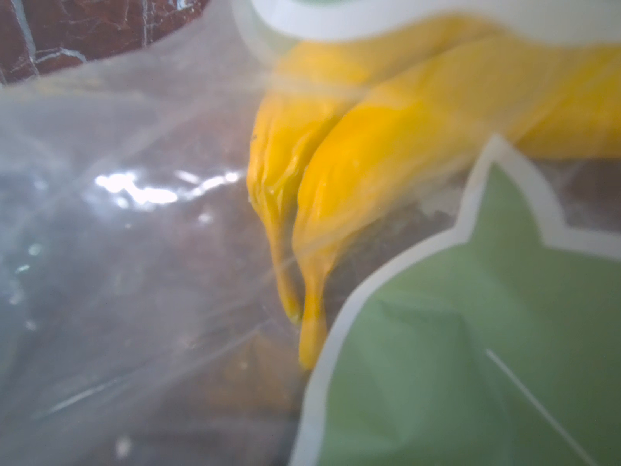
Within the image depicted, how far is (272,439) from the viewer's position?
96mm

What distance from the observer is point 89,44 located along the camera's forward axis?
16.1 centimetres

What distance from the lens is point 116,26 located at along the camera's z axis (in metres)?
0.160

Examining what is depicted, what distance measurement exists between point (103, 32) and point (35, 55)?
0.051 metres

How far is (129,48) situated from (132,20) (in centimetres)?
1.9

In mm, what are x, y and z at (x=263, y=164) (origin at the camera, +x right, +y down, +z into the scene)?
(-15, -21, 87)

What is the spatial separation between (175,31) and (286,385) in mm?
180

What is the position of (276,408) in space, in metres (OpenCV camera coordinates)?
(-0.013, 0.061, 0.098)

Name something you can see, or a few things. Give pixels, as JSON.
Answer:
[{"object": "yellow banana", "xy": [352, 177]}, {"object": "banana stems", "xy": [311, 322]}]

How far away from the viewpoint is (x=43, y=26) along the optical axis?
17.3cm

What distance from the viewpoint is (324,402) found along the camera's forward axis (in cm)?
7.0

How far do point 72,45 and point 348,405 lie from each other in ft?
0.780

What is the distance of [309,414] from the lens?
0.233 feet

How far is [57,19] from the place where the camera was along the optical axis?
172mm

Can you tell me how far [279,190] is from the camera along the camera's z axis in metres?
0.088
